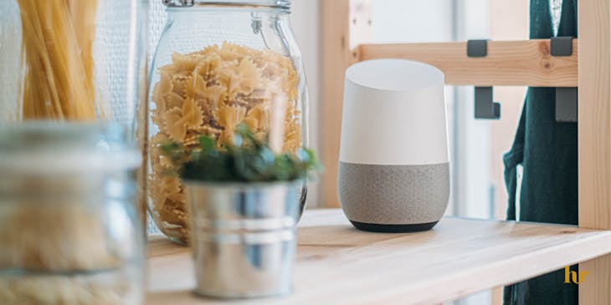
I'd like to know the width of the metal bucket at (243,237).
75 mm
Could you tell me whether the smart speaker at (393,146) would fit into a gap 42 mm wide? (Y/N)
N
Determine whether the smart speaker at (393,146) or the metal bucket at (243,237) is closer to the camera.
the metal bucket
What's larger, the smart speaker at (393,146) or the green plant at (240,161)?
the smart speaker
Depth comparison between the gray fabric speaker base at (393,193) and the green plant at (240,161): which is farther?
the gray fabric speaker base
